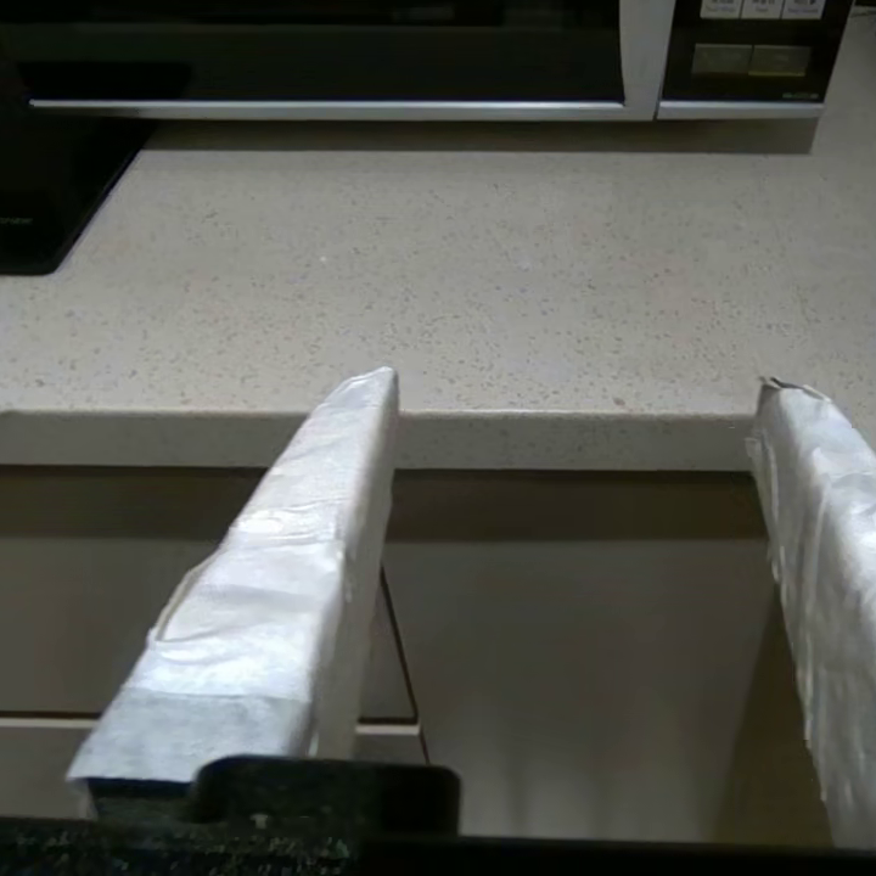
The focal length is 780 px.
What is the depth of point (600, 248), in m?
0.39
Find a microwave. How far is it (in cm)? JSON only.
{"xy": [146, 59], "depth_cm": 44.7}
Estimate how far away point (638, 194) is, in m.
0.42
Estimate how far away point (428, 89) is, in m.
0.46
